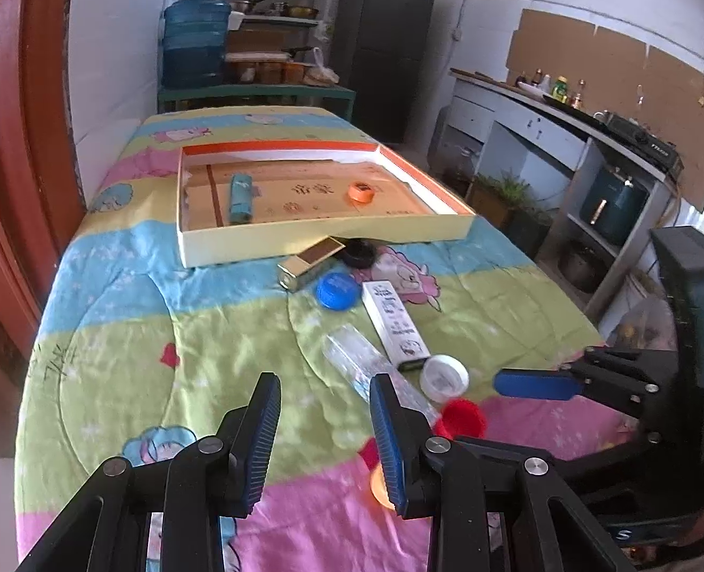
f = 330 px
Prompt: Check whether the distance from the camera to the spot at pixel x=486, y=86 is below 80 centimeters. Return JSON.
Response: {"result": false}

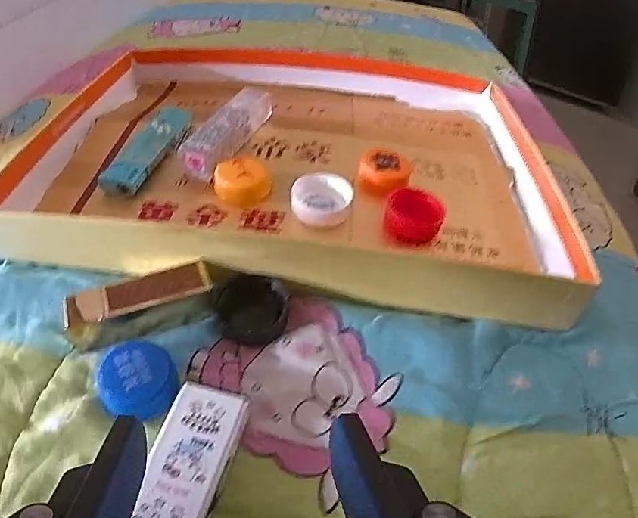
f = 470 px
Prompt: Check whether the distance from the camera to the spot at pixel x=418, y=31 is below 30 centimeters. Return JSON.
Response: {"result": false}

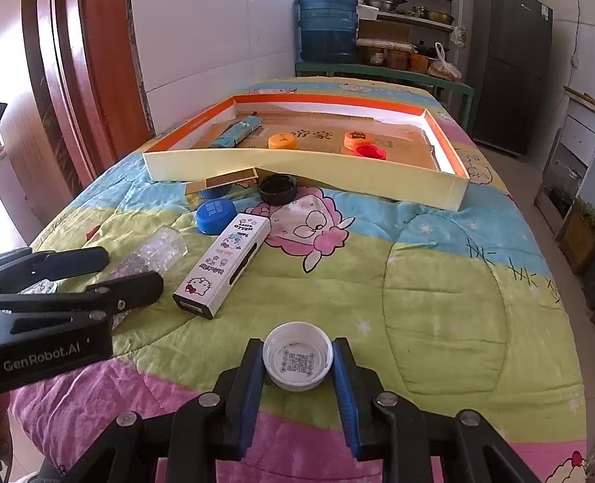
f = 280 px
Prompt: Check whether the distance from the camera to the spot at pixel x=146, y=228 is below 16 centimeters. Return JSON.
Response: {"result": false}

